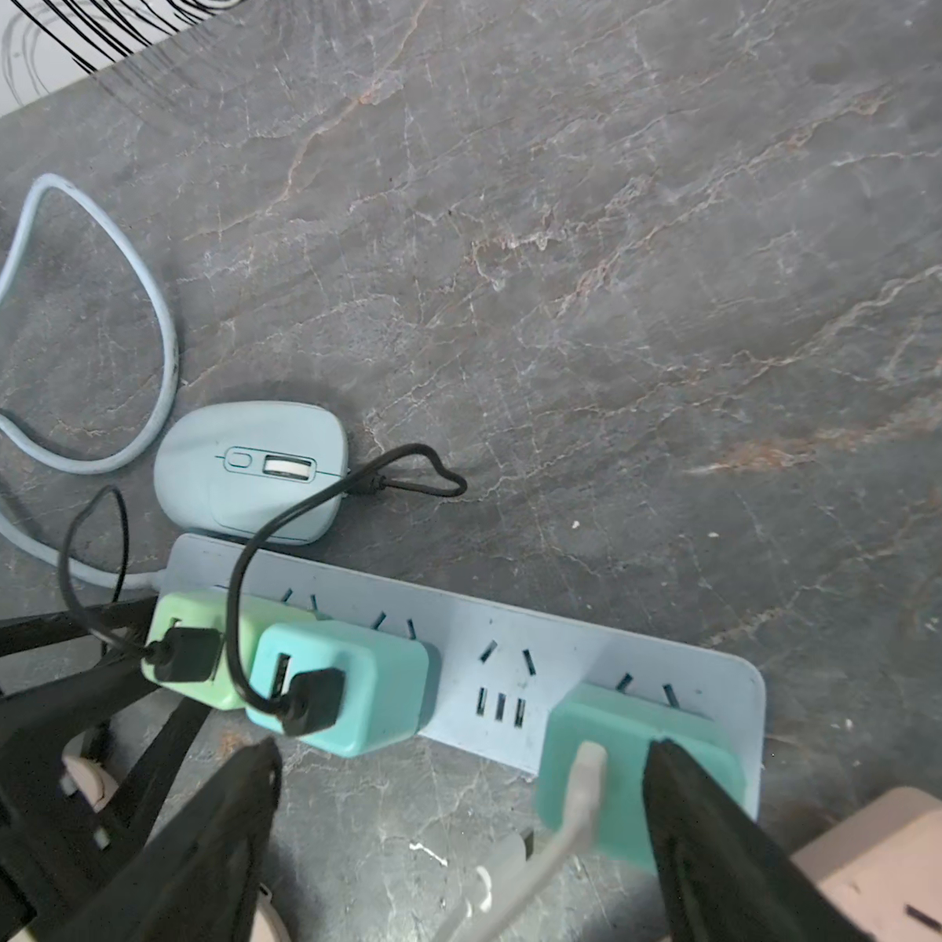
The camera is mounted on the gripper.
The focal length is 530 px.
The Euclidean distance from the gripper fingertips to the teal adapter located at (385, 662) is 5.2 cm.
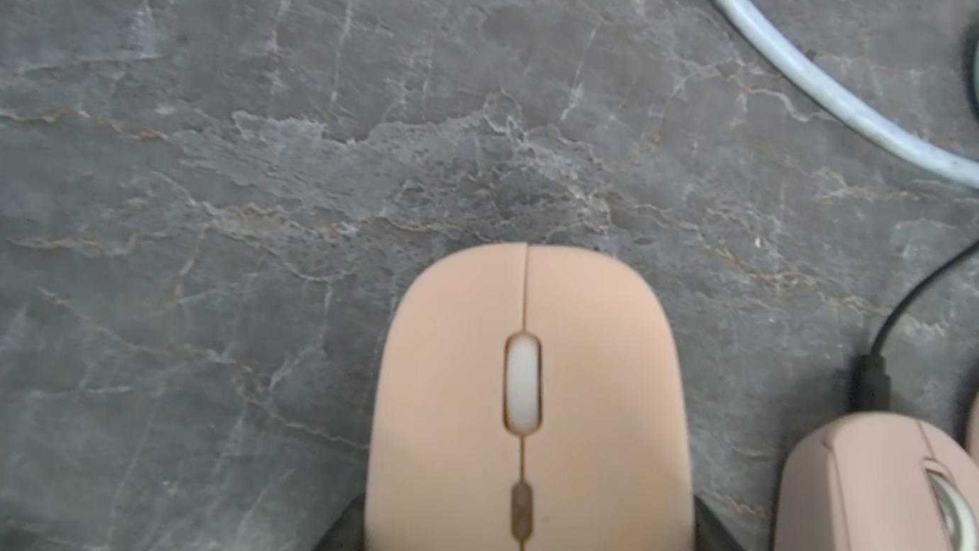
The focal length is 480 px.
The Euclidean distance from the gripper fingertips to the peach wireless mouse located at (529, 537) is 2.2 cm.
